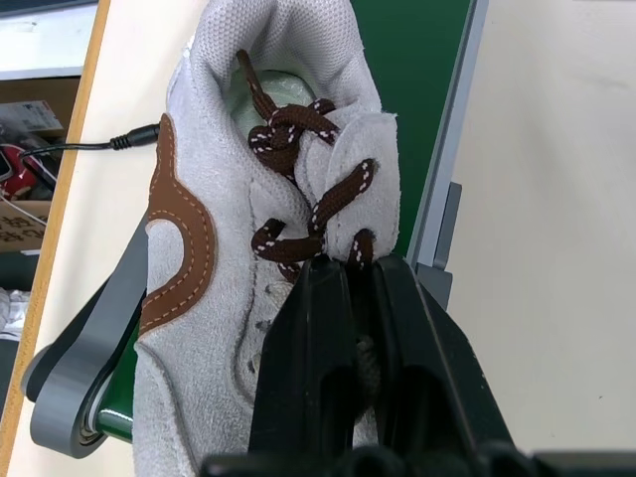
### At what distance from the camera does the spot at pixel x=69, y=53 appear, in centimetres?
39.5 cm

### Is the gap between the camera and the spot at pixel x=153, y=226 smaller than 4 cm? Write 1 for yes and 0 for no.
0

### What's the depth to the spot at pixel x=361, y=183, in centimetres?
8.3 cm

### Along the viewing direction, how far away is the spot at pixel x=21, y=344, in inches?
8.7 in

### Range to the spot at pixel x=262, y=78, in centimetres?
11.5 cm

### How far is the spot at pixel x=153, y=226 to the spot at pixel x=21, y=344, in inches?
7.0 in

